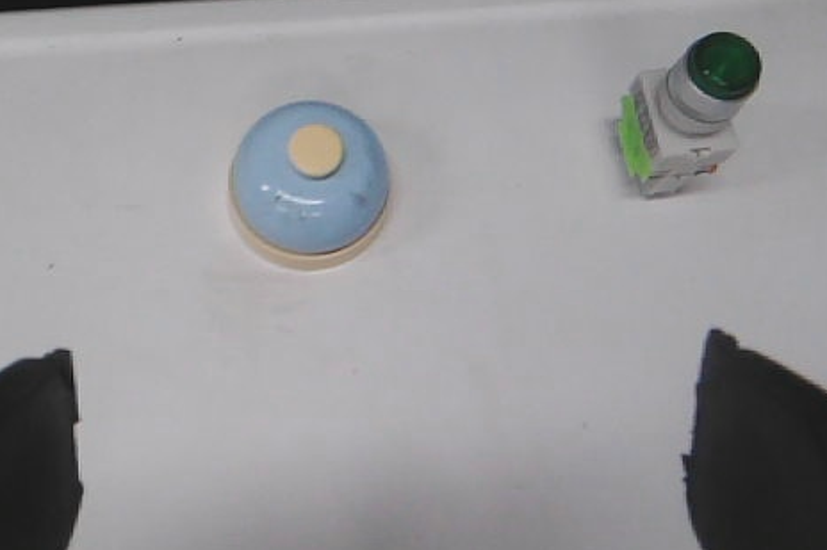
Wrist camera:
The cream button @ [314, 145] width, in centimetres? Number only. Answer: 1.9
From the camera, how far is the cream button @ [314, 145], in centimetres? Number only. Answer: 31.2
